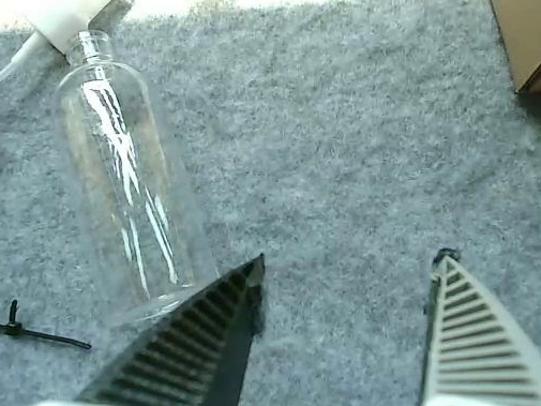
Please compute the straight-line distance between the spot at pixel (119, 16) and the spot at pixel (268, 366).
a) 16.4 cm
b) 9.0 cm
a) 16.4 cm
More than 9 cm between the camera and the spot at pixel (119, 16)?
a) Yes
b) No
a) Yes
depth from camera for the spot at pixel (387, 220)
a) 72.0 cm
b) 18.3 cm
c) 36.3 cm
b) 18.3 cm
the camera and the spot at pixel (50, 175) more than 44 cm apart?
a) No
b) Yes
a) No
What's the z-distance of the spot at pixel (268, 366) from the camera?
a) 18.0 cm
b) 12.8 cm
a) 18.0 cm
